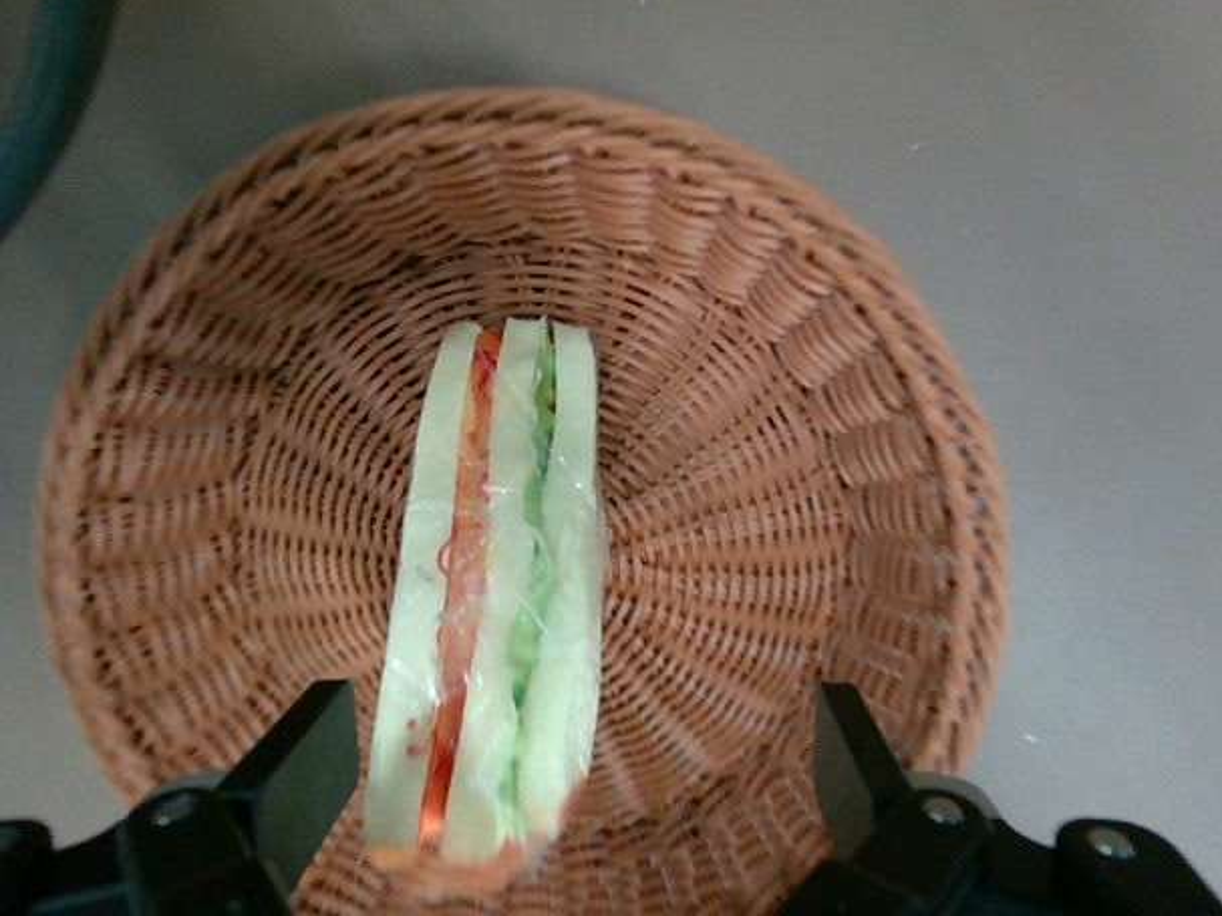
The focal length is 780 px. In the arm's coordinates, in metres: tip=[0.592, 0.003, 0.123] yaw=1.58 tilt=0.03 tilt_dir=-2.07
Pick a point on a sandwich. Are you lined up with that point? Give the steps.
Sandwich: pixel (492, 594)
Spot straight below the gripper: (620, 549)
Offset right in the image ≈ -0.030 m
Offset up in the image ≈ 0.006 m, after correcting for the viewing angle (in raw pixels, the point is below the landing spot)
Image right, in the arm's axes = (cos(yaw), sin(yaw)) = (cos(1.58), sin(1.58)) = (-0.009, 1.000)
Image up, in the arm's axes = (-sin(yaw), cos(yaw)) = (-1.000, -0.009)
Move = offset right · image right + offset up · image up = -0.030 · (-0.009, 1.000) + 0.006 · (-1.000, -0.009) = (-0.006, -0.030) m
Target = tip + move = (0.592, 0.003) + (-0.006, -0.030) = (0.586, -0.027) m
Length of the move = √((-0.006)² + (-0.030)²) = 0.031 m
Lined up (within 0.02 m)? 0.031 ≥ 0.02, so no
